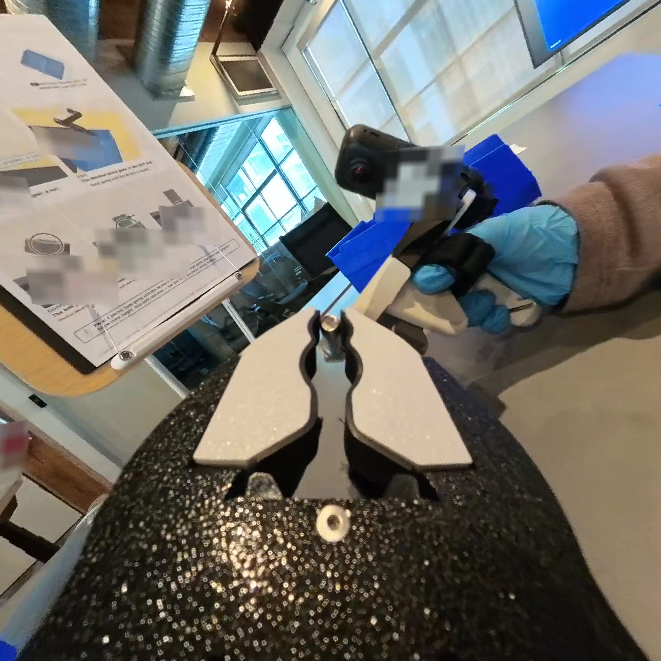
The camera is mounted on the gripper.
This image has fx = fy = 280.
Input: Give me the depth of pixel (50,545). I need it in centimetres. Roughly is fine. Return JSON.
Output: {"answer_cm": 133}
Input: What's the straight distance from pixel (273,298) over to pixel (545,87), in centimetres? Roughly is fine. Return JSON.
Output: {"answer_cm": 366}
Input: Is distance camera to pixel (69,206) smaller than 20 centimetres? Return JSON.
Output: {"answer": false}
